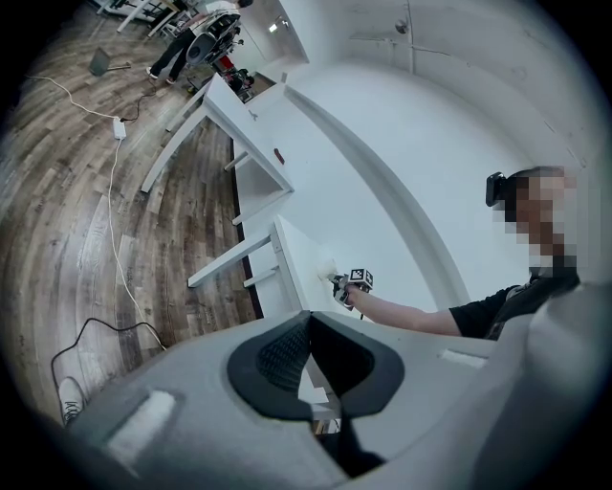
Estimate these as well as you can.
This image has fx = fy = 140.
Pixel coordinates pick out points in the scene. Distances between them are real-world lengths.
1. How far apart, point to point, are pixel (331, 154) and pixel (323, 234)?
811 mm
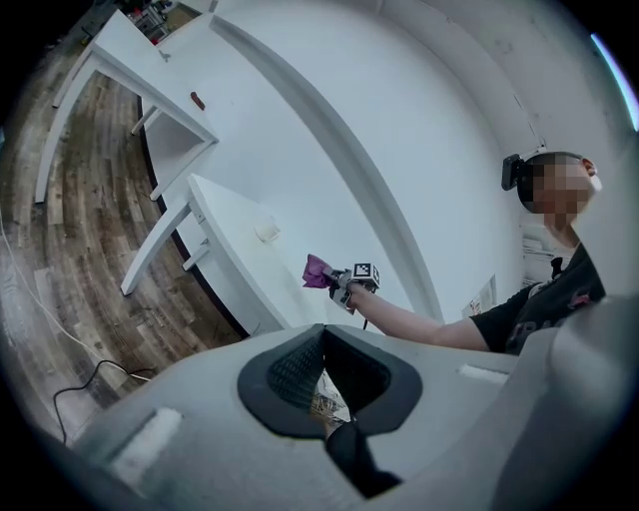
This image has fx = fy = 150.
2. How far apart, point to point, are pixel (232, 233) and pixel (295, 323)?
344 mm
